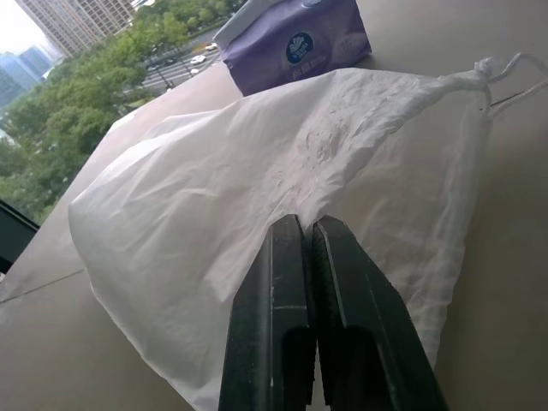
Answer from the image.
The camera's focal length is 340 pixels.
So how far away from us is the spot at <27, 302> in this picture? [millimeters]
328
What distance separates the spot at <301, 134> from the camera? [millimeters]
149
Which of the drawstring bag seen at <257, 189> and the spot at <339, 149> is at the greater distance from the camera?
drawstring bag seen at <257, 189>
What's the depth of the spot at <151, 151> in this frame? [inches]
7
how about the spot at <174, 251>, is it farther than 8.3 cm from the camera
Yes.
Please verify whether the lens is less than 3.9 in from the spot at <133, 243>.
No.
